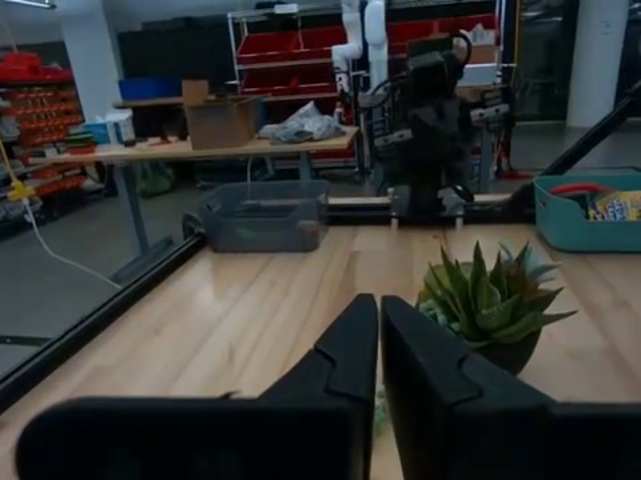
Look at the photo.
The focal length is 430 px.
Q1. Find the depth of point <108, 282>. Round it.
A1. 2.7 meters, roughly.

Q2. which one is more distant point <91, 82> or point <116, 312>
A2. I'd go with point <91, 82>.

Q3. What's the camera's distance to point <92, 167>? Round it.
A3. I'd estimate 4.6 meters.

Q4. Of point <405, 192> and point <74, 42>, which is a longer way from the camera?
A4. point <74, 42>

Q5. please estimate depth for point <204, 110>
Round it.
A5. It's about 2.3 meters away.

